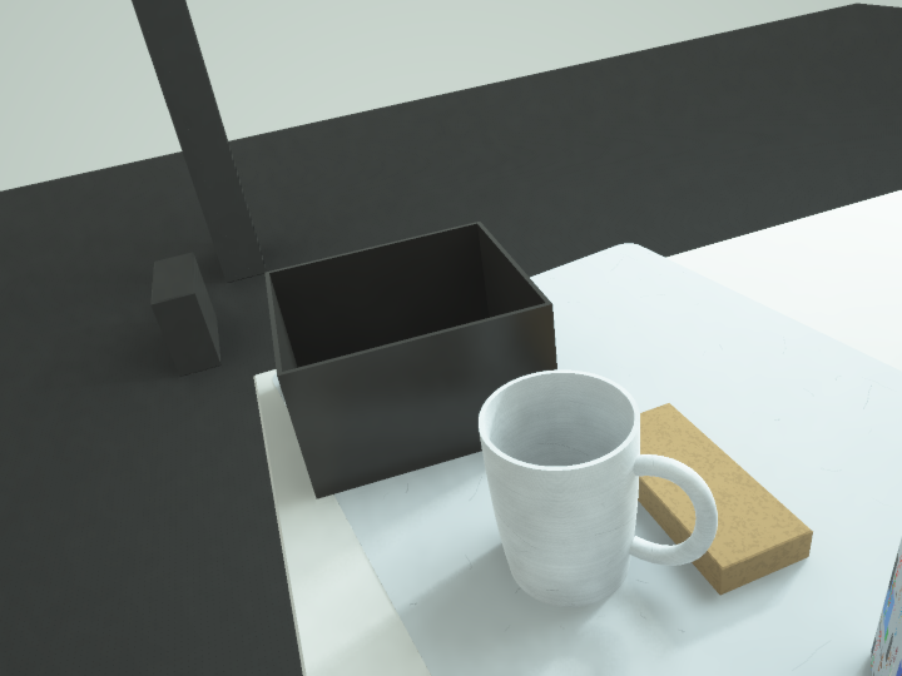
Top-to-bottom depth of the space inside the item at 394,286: 9.6 cm
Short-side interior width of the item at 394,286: 14.7 cm
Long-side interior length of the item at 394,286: 16.7 cm
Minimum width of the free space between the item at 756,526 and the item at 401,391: 3.5 cm
